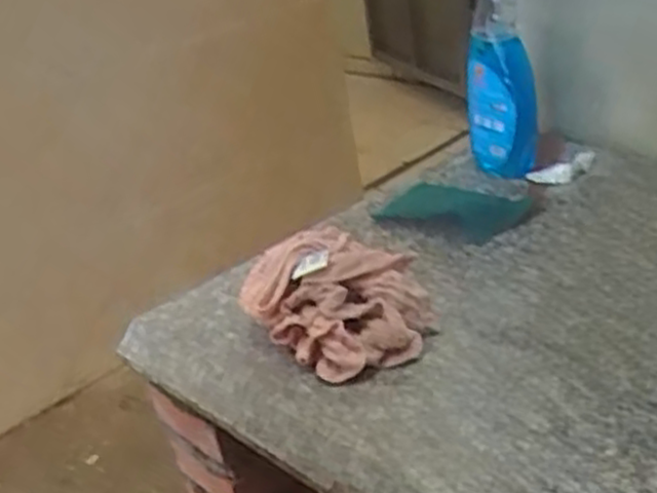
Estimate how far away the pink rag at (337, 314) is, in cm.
61.3
